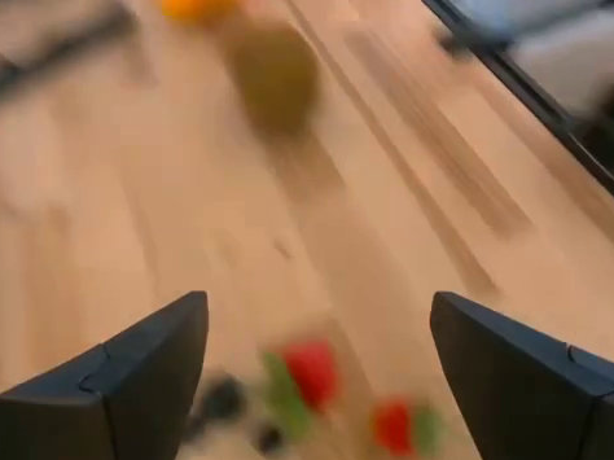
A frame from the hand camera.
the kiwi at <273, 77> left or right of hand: left
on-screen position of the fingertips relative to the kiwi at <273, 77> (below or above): below
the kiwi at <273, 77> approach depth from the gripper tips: 19.0 cm
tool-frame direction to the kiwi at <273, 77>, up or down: up
